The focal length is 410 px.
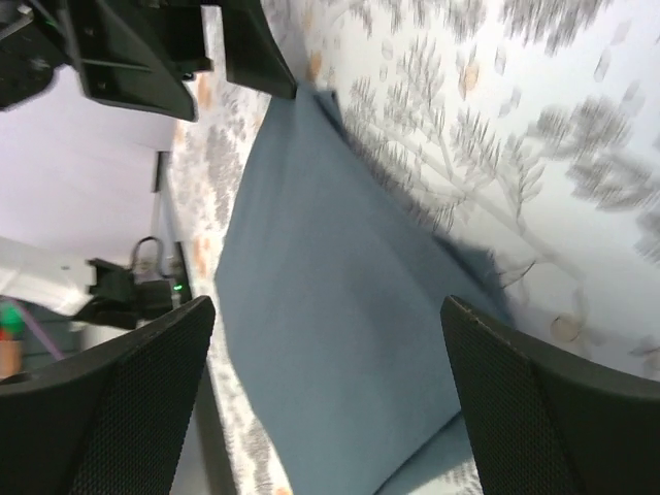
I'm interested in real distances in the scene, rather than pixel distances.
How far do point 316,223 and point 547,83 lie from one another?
0.140 meters

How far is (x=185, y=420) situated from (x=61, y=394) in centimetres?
6.0

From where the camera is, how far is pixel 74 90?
66.0 centimetres

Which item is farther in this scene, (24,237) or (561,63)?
(24,237)

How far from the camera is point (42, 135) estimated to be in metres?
0.688

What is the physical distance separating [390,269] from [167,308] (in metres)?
0.493

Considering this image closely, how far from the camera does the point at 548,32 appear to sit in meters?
0.143

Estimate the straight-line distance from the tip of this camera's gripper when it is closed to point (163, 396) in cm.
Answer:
6.4

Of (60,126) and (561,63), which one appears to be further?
(60,126)

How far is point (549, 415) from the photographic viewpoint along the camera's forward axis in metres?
0.076

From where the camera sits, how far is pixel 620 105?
0.405 ft

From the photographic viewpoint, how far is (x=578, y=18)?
134mm

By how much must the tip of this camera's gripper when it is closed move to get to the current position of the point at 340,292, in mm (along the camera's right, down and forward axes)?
(7, 3, 76)

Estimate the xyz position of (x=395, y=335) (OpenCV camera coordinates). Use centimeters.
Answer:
(3.1, 3.9, 19.1)

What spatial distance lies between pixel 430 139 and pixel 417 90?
2.8cm

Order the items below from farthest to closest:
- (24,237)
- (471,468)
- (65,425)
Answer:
(24,237) > (471,468) > (65,425)

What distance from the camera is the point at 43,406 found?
62 millimetres

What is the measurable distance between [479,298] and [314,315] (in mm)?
114

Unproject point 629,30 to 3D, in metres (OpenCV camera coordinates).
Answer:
(0.091, -0.067, 0.122)

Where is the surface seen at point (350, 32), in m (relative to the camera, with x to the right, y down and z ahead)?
(0.012, -0.135, 0.247)

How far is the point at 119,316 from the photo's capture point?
55.9 centimetres

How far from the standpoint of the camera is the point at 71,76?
0.645 meters

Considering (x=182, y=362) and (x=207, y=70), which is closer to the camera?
(x=182, y=362)

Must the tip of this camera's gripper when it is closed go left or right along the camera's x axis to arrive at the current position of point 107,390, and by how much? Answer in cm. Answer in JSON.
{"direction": "left", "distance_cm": 4.3}

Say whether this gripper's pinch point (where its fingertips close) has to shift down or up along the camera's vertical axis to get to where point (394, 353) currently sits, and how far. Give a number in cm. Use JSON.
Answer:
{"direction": "down", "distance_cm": 2.9}

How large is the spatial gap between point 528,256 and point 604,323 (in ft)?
0.110

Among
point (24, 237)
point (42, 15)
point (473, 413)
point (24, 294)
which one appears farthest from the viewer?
point (24, 237)
